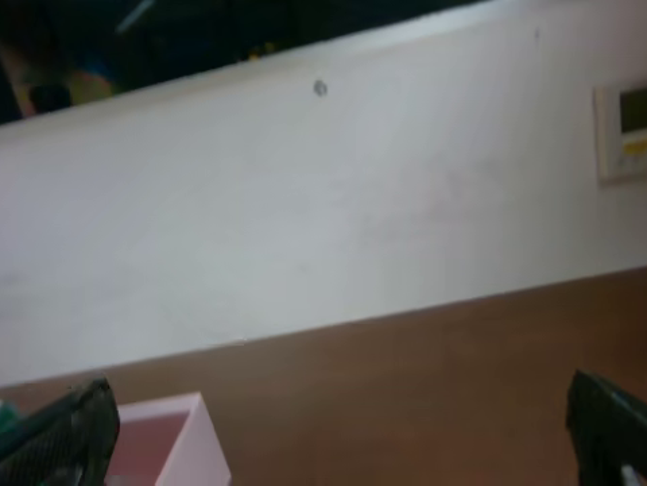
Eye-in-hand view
The segment joining the surface at column 26, row 166 and the surface at column 378, row 89 has a length of twenty inches.
The surface at column 477, row 423 lies at a distance from the surface at column 233, row 452 of about nine inches.
Judging by eye, the surface at column 233, row 452 is seventeen inches from the camera.
Checking the surface at column 477, row 423 against the surface at column 214, row 331, the farther from the camera turns out to be the surface at column 214, row 331.
Straight-line distance, the surface at column 214, row 331 to the surface at column 376, row 458: fourteen inches.
In camera coordinates, the surface at column 378, row 89 has a depth of twenty-two inches.
